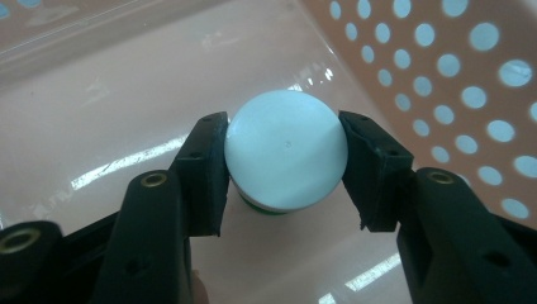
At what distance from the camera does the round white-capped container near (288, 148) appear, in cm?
8.2 cm.

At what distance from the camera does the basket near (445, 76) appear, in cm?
10.6 cm.

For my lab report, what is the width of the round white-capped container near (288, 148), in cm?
The round white-capped container near (288, 148): about 3.8 cm.

